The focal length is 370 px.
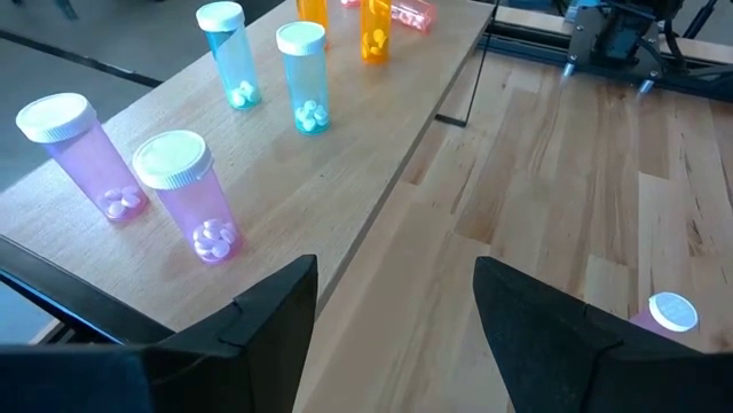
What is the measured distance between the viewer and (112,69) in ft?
6.975

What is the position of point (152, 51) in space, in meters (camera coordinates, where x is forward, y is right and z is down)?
(2.275, -1.337, -0.981)

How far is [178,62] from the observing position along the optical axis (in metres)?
2.192

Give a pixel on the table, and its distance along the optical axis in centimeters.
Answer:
[574, 196], 40.5 centimeters

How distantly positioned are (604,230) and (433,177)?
0.600ft

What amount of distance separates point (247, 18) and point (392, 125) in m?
2.781

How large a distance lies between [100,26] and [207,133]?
3.030 metres

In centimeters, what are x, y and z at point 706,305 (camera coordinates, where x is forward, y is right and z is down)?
(32.4, 29.8, 8.5)

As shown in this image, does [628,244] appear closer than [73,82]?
Yes

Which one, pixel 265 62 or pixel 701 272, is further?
pixel 701 272

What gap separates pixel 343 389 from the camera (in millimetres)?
281

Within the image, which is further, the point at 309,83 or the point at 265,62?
the point at 265,62

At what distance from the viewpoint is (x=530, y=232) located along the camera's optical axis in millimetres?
374

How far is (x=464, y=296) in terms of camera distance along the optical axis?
1.080 ft

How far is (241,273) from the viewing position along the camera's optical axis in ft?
0.572

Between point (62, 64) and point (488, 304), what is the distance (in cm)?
289.2

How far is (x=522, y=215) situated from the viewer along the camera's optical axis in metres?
0.388

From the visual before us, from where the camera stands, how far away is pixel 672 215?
38.8 cm
